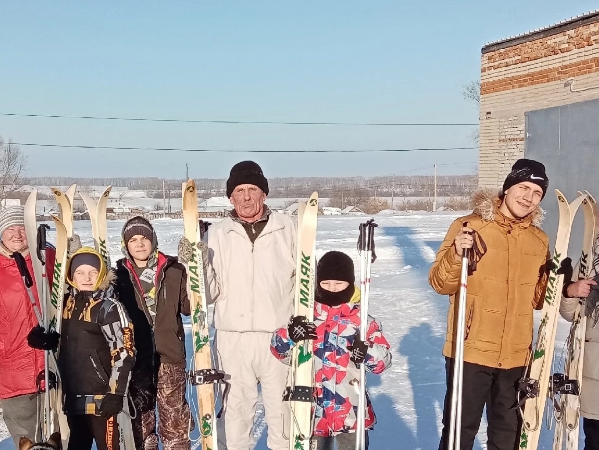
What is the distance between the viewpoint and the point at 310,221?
428 cm

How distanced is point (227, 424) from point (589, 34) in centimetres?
1516

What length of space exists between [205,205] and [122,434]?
127ft

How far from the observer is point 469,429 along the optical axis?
4.41 meters

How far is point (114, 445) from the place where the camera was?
451 centimetres

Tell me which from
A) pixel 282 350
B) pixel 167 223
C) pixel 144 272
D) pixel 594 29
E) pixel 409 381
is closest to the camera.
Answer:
pixel 282 350

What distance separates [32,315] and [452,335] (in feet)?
8.14

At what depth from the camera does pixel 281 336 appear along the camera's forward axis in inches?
165

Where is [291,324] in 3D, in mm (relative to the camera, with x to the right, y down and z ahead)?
(-47, 506, 4051)

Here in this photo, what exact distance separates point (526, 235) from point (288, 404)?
1546mm

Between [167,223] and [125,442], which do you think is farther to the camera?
[167,223]

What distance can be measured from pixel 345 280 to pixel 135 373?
1512 millimetres

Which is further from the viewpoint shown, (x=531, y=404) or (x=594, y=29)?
(x=594, y=29)

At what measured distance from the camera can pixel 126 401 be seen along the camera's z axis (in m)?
4.78

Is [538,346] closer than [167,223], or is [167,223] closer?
[538,346]

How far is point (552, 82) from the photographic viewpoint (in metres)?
18.4

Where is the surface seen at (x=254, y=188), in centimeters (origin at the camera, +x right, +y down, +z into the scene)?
(-26, -20, 446)

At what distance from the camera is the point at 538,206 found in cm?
453

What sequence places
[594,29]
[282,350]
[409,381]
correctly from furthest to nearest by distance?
[594,29]
[409,381]
[282,350]

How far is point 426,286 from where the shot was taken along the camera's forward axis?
16320mm

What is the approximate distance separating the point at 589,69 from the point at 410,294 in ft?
20.4

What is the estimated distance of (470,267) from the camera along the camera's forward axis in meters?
4.32

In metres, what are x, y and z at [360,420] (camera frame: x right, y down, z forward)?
(0.31, 1.02, 4.15)
